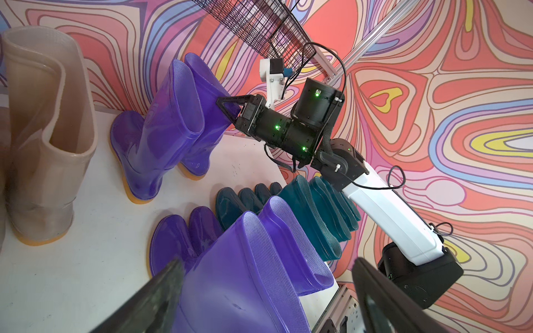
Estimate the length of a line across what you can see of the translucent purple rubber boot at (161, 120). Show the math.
Actual span ≈ 24.2 cm
Opposite edges: (124, 172), (193, 78)
Span in the image = √((193 − 124)² + (172 − 78)²) = 117 px
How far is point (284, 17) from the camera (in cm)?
50.9
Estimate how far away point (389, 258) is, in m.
0.378
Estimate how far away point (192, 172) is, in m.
0.528
